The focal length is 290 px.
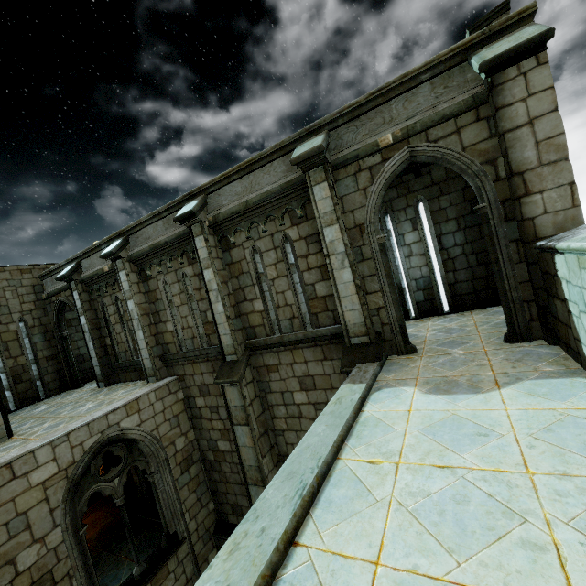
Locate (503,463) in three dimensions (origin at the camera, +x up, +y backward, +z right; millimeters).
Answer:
(-1524, -2615, 1876)

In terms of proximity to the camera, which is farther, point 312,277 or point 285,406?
point 285,406

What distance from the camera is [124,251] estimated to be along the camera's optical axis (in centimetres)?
971

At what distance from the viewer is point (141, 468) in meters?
8.50

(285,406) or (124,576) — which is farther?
(124,576)

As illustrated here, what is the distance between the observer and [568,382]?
11.8 feet

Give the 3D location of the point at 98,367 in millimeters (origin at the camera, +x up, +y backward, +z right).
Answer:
(-2895, -11367, -7549)

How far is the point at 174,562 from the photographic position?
8.45 meters

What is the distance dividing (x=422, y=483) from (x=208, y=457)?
8974 millimetres

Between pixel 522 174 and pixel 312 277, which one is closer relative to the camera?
pixel 522 174

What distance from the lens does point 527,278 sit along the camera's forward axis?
5020 mm

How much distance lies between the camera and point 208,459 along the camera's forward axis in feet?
32.0

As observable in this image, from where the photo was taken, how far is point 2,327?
1155 cm

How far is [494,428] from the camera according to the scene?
3102 mm

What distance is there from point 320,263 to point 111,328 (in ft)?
30.2

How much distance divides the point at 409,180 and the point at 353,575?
29.2ft

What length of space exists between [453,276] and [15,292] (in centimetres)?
1653

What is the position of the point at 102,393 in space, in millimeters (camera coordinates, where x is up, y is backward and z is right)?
(-3566, -10422, -6791)

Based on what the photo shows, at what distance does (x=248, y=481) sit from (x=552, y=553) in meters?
7.66

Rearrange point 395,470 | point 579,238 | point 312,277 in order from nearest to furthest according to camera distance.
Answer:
point 395,470, point 579,238, point 312,277

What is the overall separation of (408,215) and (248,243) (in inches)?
189

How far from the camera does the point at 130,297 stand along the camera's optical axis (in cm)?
980

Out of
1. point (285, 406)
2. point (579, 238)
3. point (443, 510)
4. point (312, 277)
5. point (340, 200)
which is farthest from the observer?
point (285, 406)
